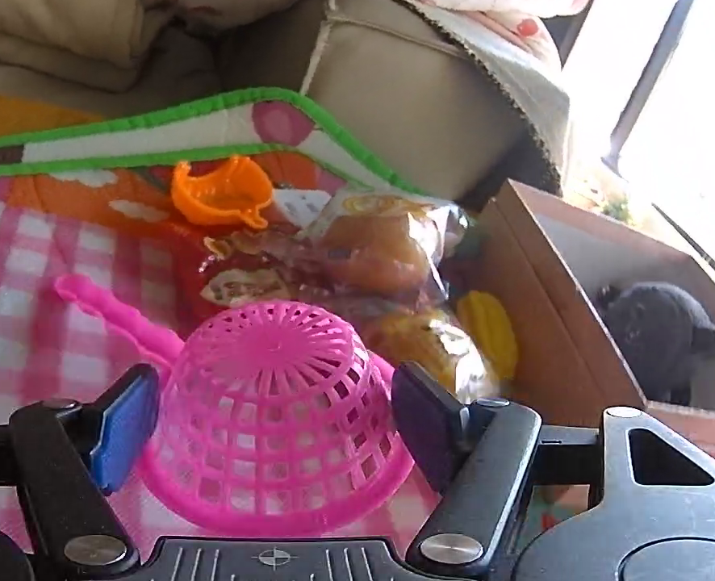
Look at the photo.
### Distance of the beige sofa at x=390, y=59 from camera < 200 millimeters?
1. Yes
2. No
2

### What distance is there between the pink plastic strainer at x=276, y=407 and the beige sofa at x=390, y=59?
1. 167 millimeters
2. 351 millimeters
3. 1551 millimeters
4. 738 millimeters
2

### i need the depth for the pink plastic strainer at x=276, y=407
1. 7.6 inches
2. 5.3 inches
2

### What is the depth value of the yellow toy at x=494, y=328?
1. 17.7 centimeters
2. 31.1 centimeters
2

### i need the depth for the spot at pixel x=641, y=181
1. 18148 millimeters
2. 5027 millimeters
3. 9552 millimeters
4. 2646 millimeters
4

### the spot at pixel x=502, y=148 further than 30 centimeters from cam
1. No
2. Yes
2

